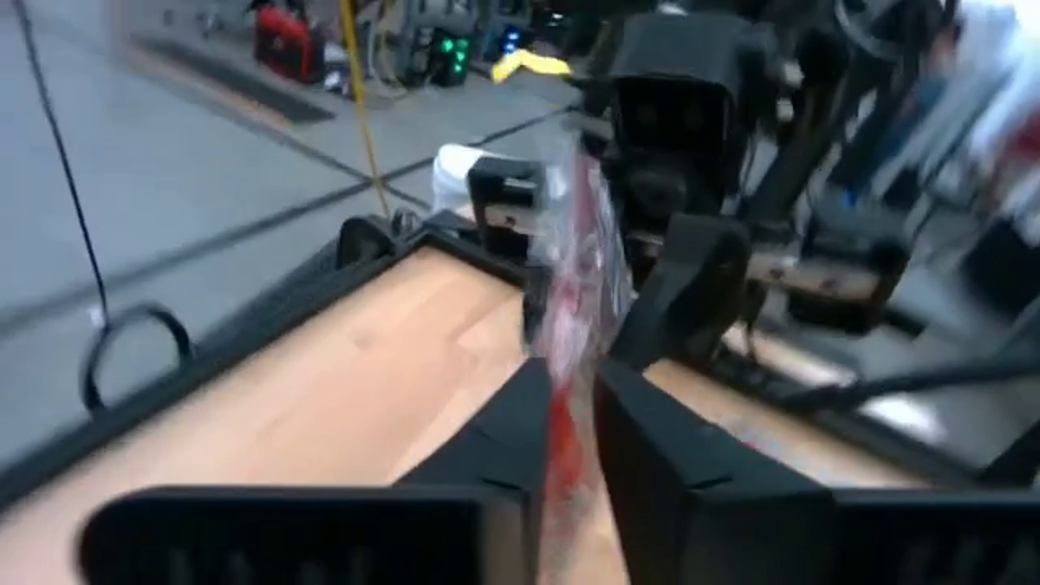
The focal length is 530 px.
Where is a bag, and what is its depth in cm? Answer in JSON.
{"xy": [286, 43], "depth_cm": 341.8}
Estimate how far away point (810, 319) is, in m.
0.226
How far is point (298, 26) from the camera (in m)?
3.363
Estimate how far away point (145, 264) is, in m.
1.694
